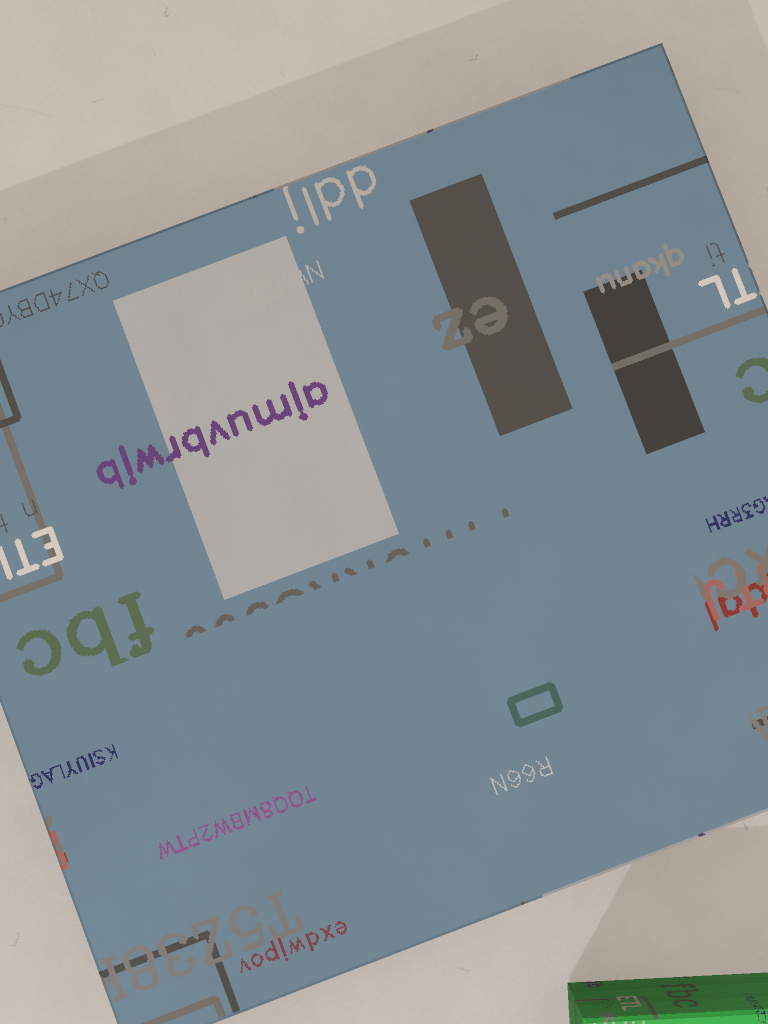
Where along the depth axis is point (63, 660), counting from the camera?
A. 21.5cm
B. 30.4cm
B
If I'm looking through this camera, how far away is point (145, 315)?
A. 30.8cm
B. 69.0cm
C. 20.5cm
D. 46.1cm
A
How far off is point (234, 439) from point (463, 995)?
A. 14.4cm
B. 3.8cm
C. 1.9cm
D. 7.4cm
A
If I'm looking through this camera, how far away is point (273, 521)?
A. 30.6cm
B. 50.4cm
A
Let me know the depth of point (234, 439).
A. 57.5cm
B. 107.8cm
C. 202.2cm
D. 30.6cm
D
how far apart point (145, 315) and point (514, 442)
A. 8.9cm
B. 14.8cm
A
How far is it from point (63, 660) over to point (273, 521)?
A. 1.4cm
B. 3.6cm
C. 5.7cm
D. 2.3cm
C
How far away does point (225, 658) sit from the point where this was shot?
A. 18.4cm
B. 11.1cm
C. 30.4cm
C
